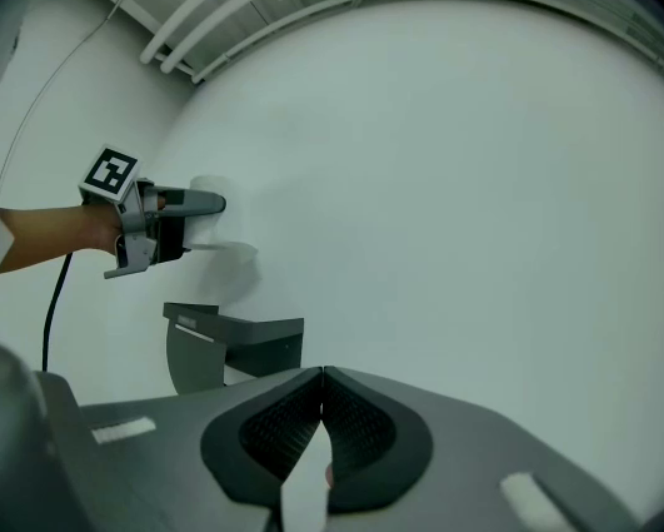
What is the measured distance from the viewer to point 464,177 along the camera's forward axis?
0.229m

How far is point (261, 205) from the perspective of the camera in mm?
328

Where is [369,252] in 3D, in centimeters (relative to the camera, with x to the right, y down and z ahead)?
(5.1, -1.9, 25.3)

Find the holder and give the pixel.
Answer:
(234, 343)

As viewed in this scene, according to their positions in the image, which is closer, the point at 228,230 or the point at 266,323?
the point at 266,323

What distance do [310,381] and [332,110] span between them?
1.433 ft

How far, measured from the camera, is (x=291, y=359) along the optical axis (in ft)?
0.840

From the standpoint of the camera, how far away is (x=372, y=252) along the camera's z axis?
0.828 feet

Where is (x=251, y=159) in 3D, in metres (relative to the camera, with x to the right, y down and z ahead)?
(-0.173, -0.236, 0.368)

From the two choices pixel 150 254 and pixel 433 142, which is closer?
pixel 150 254

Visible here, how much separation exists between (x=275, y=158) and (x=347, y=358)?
0.380m

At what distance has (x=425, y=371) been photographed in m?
0.202

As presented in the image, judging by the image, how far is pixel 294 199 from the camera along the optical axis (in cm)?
30.7

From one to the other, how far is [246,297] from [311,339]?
5.38 inches

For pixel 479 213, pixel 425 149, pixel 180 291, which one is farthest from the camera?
pixel 180 291

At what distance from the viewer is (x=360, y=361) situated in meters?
0.229

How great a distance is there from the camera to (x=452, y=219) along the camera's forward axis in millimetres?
227

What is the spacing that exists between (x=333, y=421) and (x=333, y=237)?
22.7cm
